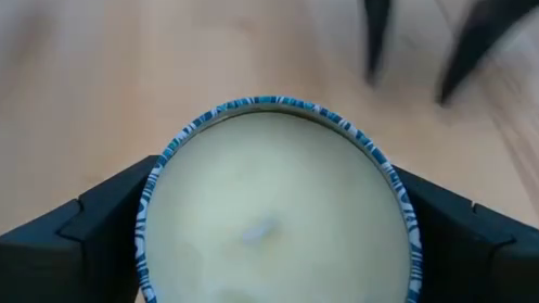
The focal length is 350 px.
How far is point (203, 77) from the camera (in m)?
0.26
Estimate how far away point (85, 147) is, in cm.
24.8
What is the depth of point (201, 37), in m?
0.28
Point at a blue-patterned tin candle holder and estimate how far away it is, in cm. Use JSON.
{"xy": [270, 222], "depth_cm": 7.9}
